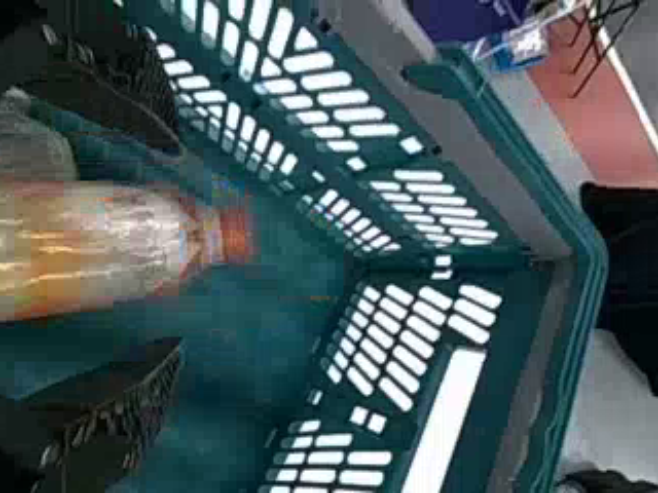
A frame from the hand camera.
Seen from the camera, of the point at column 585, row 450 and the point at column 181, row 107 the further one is the point at column 585, row 450.
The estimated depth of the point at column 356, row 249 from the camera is 44 cm.
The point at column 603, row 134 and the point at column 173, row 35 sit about 335 cm from each other.
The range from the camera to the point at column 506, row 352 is 28 cm.
